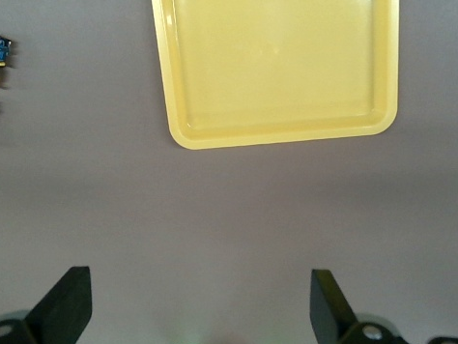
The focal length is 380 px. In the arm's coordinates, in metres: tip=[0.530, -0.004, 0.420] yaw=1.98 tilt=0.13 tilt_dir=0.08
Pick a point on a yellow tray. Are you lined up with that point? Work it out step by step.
Yellow tray: at (277, 38)
Spot straight below the gripper: (230, 115)
Offset right in the picture ≈ 0.069 m
Offset up in the picture ≈ 0.114 m
Picture right, in the arm's axes = (cos(yaw), sin(yaw)) = (cos(1.98), sin(1.98)) = (-0.398, 0.917)
Picture up, in the arm's axes = (-sin(yaw), cos(yaw)) = (-0.917, -0.398)
Move = offset right × picture right + offset up × picture up = 0.069 × (-0.398, 0.917) + 0.114 × (-0.917, -0.398) = (-0.132, 0.018) m
Target = tip + move = (0.530, -0.004) + (-0.132, 0.018) = (0.398, 0.014) m
Distance to move = √((-0.132)² + 0.018²) = 0.133 m
Lined up (within 0.02 m)? 0.133 ≥ 0.02, so no
